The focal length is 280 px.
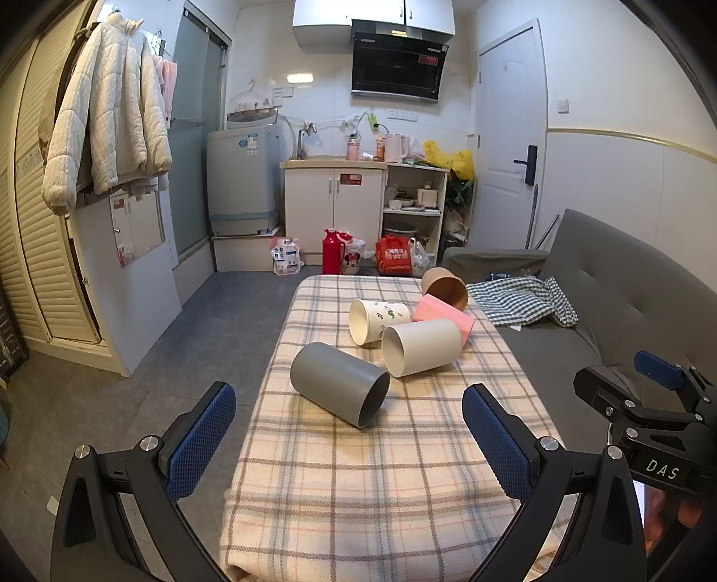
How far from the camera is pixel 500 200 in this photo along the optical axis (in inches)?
63.97

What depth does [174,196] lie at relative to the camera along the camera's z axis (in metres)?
1.328

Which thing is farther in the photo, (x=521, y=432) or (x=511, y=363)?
(x=511, y=363)

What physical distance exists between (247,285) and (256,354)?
2.500ft

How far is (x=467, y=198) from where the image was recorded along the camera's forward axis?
78.44 inches

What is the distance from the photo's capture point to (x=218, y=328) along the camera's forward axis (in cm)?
133.3

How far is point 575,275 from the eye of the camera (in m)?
0.864

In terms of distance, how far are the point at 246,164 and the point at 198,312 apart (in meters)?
1.028

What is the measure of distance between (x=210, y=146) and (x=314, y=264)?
1.209m

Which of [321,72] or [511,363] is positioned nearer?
[511,363]

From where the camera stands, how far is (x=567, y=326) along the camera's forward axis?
840 mm

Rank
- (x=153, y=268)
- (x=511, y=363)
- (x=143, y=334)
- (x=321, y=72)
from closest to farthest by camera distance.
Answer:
1. (x=511, y=363)
2. (x=143, y=334)
3. (x=153, y=268)
4. (x=321, y=72)

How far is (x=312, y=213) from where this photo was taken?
1.903 metres

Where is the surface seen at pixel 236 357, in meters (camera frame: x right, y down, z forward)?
(-0.498, 0.226, 1.144)

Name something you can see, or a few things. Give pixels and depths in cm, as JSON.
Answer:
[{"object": "brown cup", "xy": [445, 287], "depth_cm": 54.0}, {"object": "plaid-covered table", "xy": [359, 484], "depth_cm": 23.3}, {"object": "white leaf-print cup", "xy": [377, 320], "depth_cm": 40.7}, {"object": "pink cup", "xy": [447, 312], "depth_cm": 42.6}, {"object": "cream cup", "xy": [424, 347], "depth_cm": 34.6}, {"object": "grey cup", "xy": [339, 388], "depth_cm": 27.9}]

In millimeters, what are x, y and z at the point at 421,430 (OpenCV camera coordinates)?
(86, 146, 295)

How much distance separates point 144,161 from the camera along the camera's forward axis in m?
0.696

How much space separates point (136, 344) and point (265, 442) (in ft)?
3.831
